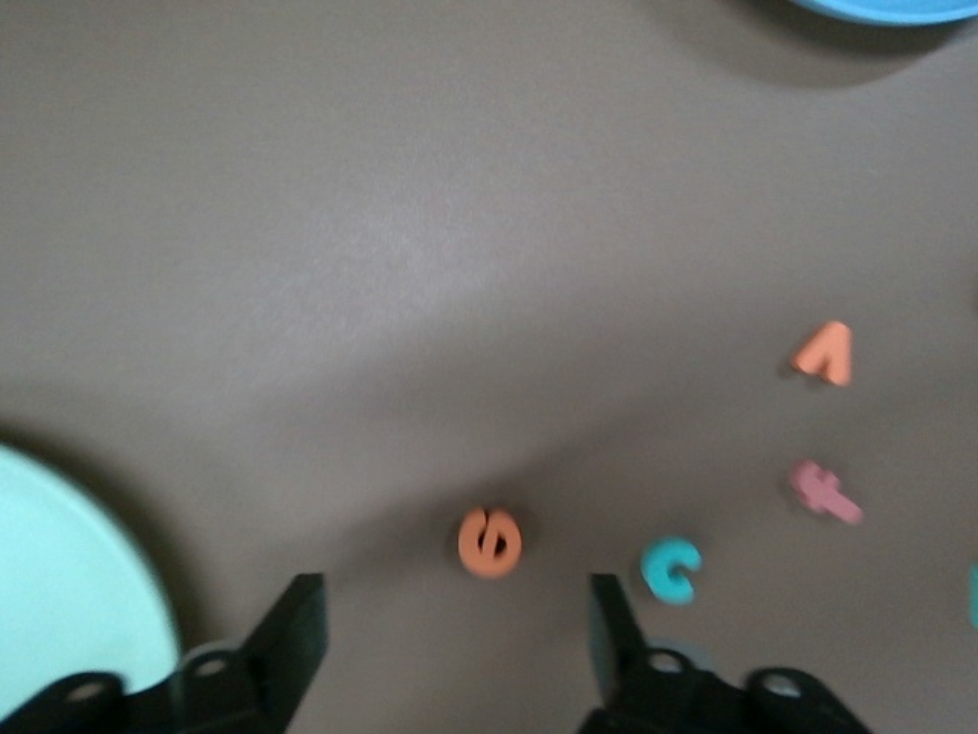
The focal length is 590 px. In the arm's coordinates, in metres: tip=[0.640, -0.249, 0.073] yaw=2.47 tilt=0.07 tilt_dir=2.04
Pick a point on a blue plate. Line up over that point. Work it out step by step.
Blue plate: pixel (83, 600)
Where the gripper would land: (456, 500)
Error right in the picture ≈ -0.146 m
Error up in the picture ≈ -0.030 m
Picture right, in the arm's axes = (cos(yaw), sin(yaw)) = (cos(2.47), sin(2.47)) = (-0.783, 0.622)
Picture up, in the arm's axes = (-sin(yaw), cos(yaw)) = (-0.622, -0.783)
Move = error right * picture right + error up * picture up = -0.146 * (-0.783, 0.622) + (-0.030) * (-0.622, -0.783) = (0.133, -0.067) m
Goal = tip + move = (0.640, -0.249) + (0.133, -0.067) = (0.773, -0.316) m
Distance to move = sqrt(0.133^2 + (-0.067)^2) = 0.149 m
Lined up before the move (within 0.02 m)? 0.149 >= 0.02, so no
